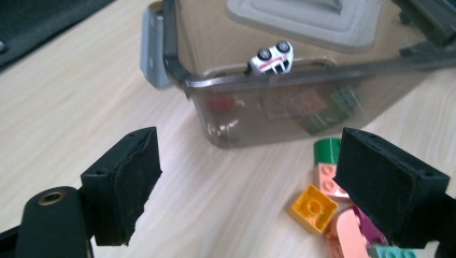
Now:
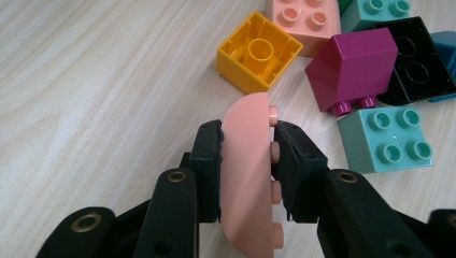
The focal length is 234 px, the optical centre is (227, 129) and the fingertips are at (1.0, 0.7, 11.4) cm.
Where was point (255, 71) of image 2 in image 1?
[312, 221]
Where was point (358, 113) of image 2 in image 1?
[376, 250]
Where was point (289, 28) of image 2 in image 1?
[330, 192]
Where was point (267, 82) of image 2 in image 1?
[319, 229]
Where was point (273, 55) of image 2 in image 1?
[322, 210]
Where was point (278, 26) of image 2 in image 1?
[323, 192]
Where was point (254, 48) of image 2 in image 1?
[311, 206]
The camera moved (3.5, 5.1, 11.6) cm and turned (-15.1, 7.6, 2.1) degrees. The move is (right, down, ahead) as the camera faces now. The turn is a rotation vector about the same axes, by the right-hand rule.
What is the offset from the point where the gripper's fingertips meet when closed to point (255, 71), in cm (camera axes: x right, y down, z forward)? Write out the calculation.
Same point in image 1: (312, 221)
Lens distortion: small
Without the rotation = (312, 221) rotated by (15.1, -7.6, -2.1) degrees = (276, 151)
Shift in y = 151 - 71 = 80 px
Pixels from centre = 151 - 129 = 22 px
Depth = (focal length · move down - pixels from centre · move ahead) / shift = (234 · 5.1 - 22 · 11.6) / 80 = (1193.4 - 255.2) / 80 = 938.2 / 80 = 11.7 cm
Right of the camera = (x - centre x) · depth / focal length = (255 - 227) · 11.7 / 234 = 1.4 cm
Down from the camera = (y - centre y) · depth / focal length = (71 - 129) · 11.7 / 234 = -2.9 cm
From the fingertips = (right, down, depth) - fingertips = (1.4, -2.9, 11.7) - (1.0, 0.7, 11.4) = (0.4, -3.6, 0.3) cm
Between the fingers? no
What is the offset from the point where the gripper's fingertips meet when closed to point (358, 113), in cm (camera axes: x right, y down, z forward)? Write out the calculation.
Same point in image 1: (376, 250)
Lens distortion: small
Without the rotation = (376, 250) rotated by (15.1, -7.6, -2.1) degrees = (328, 170)
Shift in y = 170 - 113 = 57 px
Pixels from centre = 170 - 129 = 41 px
Depth = (focal length · move down - pixels from centre · move ahead) / shift = (234 · 5.1 - 41 · 11.6) / 57 = (1193.4 - 475.6) / 57 = 717.8 / 57 = 12.6 cm
Right of the camera = (x - centre x) · depth / focal length = (358 - 227) · 12.6 / 234 = 7.1 cm
Down from the camera = (y - centre y) · depth / focal length = (113 - 129) · 12.6 / 234 = -0.9 cm
From the fingertips = (right, down, depth) - fingertips = (7.1, -0.9, 12.6) - (1.0, 0.7, 11.4) = (6.1, -1.6, 1.2) cm
Between the fingers? no
